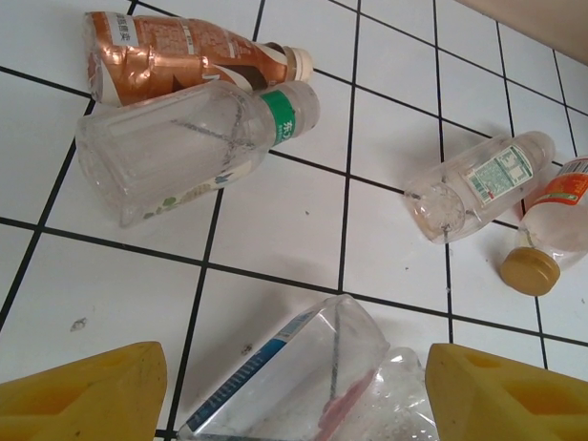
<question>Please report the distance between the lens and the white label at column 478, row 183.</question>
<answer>Approx. 0.285 m</answer>
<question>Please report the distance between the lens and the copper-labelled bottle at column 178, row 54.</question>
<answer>Approx. 0.231 m</answer>
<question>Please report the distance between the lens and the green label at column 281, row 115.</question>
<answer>Approx. 0.259 m</answer>
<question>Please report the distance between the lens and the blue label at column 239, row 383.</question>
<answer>Approx. 0.193 m</answer>
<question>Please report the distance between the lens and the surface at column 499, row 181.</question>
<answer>Approx. 0.293 m</answer>
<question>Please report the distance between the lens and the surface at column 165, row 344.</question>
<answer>Approx. 0.223 m</answer>
